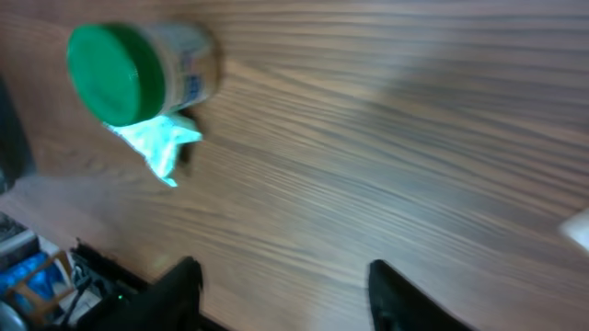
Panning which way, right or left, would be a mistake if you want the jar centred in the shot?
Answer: Right
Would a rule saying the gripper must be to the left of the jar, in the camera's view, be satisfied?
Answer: No
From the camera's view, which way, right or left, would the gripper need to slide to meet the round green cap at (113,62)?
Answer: Left
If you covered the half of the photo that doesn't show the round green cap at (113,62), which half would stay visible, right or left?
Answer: Left
